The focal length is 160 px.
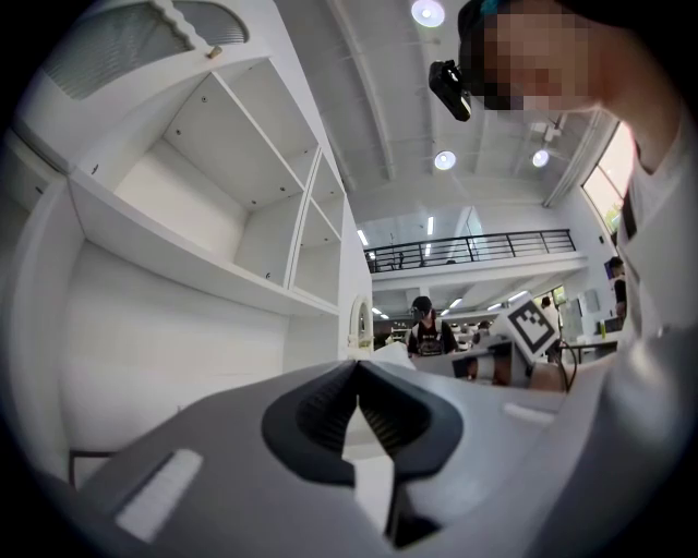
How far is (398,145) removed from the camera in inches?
143.21

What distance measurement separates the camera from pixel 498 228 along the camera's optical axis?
3685 millimetres

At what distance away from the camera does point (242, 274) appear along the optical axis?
0.821ft

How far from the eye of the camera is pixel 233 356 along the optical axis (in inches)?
16.04

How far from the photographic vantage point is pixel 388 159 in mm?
4022

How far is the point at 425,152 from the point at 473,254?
10.375 feet

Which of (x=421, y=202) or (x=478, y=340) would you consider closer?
(x=478, y=340)

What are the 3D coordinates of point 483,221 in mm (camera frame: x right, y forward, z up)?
(3835, 3935, 1642)

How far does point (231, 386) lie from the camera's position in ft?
1.227

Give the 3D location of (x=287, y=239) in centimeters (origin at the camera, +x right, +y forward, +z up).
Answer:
(-16.7, 39.9, 9.9)

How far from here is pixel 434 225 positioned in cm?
543.7

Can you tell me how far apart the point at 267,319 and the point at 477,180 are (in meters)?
6.186

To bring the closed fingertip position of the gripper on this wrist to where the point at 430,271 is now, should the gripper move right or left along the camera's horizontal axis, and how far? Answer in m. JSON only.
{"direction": "right", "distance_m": 1.921}

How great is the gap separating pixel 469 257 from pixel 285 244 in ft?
17.234

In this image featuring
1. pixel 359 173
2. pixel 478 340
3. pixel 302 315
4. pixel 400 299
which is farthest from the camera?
pixel 400 299

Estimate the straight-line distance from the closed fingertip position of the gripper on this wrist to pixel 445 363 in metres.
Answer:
0.108

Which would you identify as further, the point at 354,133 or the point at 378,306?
the point at 378,306

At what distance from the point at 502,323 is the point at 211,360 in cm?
61.6

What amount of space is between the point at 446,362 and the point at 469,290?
18.066 feet

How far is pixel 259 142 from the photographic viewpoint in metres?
0.297

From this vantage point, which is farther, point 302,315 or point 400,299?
point 400,299

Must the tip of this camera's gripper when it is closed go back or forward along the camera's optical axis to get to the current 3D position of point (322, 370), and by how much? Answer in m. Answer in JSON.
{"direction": "back", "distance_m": 0.022}

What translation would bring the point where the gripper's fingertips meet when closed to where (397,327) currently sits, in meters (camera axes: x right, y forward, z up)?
(1.829, 6.340, -1.994)

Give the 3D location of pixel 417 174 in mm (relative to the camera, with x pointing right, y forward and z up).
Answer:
(1960, 4342, 3135)

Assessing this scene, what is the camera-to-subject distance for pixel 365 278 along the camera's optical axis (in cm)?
217.5

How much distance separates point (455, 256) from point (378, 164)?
352.2 centimetres

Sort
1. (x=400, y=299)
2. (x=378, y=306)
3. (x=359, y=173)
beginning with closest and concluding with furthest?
(x=359, y=173) < (x=400, y=299) < (x=378, y=306)
